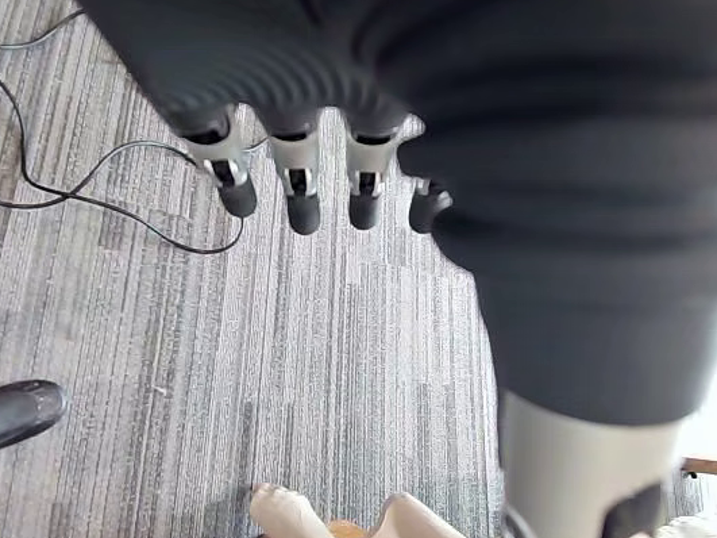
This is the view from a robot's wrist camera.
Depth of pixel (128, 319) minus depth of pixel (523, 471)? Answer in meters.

0.458 meters behind.

